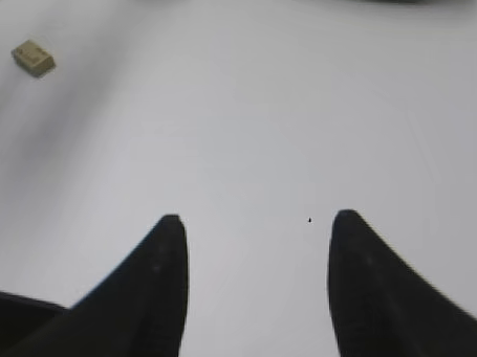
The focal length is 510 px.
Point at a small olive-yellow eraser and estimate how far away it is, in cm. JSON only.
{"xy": [29, 56], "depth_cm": 42.7}
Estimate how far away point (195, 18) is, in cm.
47.2
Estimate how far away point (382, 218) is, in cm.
35.3
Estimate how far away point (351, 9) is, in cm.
48.0
